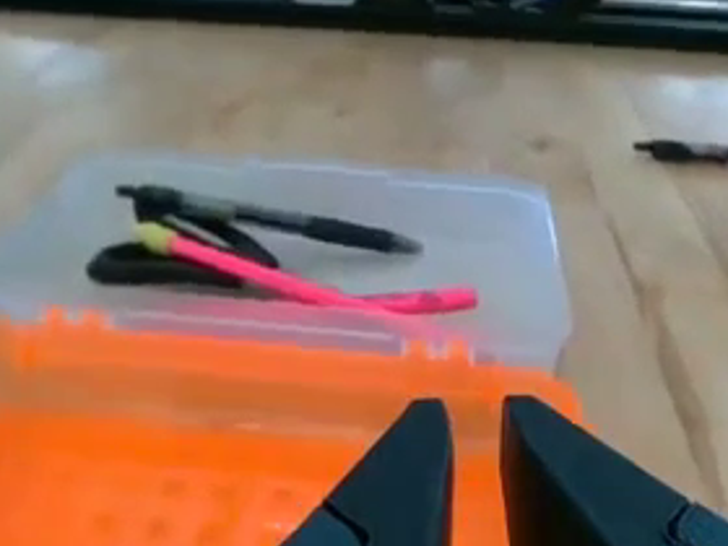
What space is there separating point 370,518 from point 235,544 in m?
0.197

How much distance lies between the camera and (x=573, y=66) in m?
0.659

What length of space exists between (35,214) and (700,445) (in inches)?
12.62

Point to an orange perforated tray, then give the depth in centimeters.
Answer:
(76, 503), 26.6 centimeters

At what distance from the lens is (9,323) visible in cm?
29.6

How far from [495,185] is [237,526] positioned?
0.214 m

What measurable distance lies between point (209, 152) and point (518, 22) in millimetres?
336

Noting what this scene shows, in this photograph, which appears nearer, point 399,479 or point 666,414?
point 399,479

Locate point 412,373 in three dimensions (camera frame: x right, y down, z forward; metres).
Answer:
(0.016, 0.034, 0.286)

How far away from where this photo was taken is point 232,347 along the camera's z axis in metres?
0.291

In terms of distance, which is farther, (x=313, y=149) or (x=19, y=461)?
(x=313, y=149)

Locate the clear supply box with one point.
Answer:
(305, 256)

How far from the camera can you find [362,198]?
0.412 m

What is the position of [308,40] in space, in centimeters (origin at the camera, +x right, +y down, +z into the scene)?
(-4.6, -19.2, 69.7)

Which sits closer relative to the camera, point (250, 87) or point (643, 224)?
point (643, 224)

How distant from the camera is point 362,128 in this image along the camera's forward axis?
53.7 centimetres

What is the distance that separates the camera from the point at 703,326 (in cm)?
36.3

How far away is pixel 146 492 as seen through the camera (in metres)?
0.271

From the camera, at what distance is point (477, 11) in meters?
0.711
